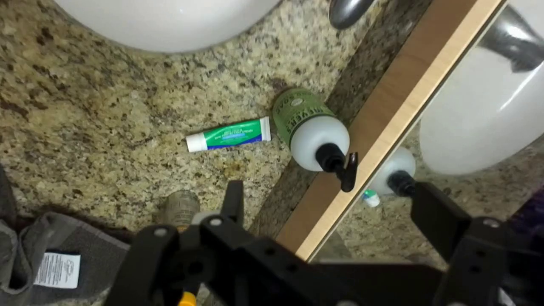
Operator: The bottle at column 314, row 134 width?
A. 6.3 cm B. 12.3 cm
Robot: A. 6.3 cm
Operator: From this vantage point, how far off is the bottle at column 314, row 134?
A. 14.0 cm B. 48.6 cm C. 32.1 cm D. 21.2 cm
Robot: C. 32.1 cm
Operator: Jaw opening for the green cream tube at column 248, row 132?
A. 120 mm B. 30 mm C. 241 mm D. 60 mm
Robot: B. 30 mm
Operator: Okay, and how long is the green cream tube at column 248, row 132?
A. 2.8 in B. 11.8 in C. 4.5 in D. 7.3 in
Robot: C. 4.5 in
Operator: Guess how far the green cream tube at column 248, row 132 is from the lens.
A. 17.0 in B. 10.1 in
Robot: A. 17.0 in
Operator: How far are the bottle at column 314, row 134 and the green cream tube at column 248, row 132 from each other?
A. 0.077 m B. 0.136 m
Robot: B. 0.136 m
